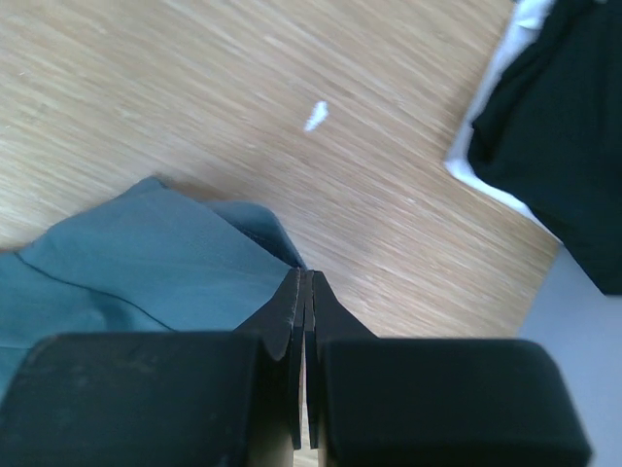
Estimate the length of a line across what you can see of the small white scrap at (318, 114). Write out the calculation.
Actual span ≈ 2.7 cm
Edge pixels: (310, 130), (325, 102)
Span in the image = √((325 − 310)² + (130 − 102)²) = 32 px
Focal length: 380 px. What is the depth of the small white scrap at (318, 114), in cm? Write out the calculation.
Distance = focal length × actual span ÷ span in the image = 380 × 2.7 ÷ 32 = 32.1 cm
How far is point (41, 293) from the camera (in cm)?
27.5
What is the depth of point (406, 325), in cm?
37.3
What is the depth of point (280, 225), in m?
0.307
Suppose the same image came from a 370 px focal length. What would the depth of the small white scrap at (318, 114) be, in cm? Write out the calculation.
Distance = focal length × actual span ÷ span in the image = 370 × 2.7 ÷ 32 = 31.2 cm
